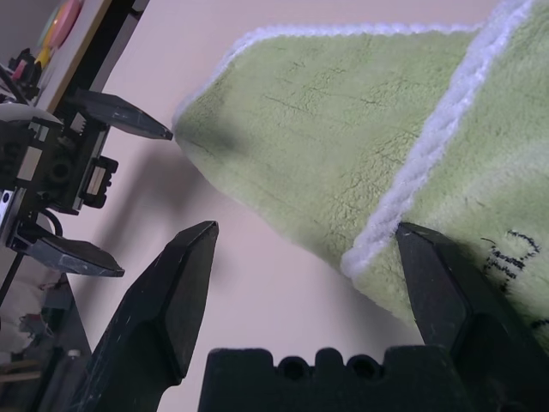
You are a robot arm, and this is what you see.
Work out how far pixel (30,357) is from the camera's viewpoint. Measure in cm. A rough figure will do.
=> I'd estimate 234 centimeters.
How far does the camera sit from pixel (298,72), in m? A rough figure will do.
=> About 0.22 meters.
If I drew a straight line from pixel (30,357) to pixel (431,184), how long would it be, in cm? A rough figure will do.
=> It's about 300 centimeters.
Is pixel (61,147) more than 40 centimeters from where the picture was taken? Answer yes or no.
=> No
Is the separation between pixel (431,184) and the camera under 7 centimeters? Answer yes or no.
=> No
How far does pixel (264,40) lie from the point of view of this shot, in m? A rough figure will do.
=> About 0.28 meters from the camera.
